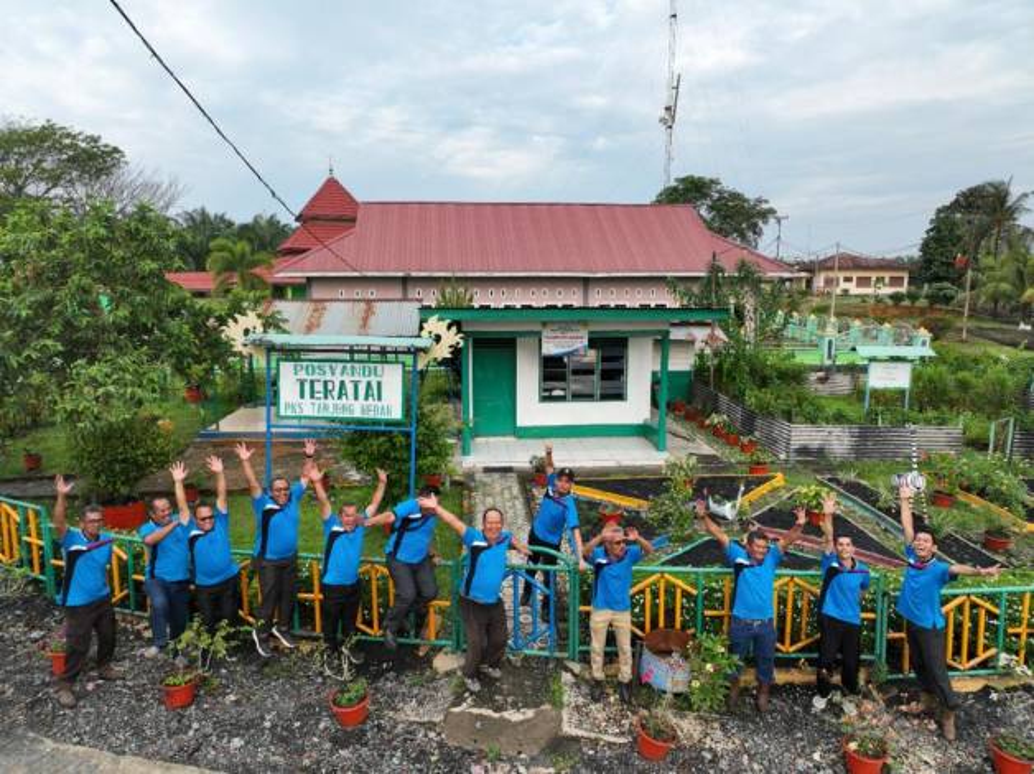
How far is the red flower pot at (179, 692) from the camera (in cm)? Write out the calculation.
Endpoints: (162, 691), (197, 691)
Actual size ≈ 28.8 cm
Size in pixels = 197 - 162 = 35 px
Focal length ≈ 640 px
Distance from the camera = focal length * actual size / size in pixels = 640 * 28.8 / 35 = 526.6 cm
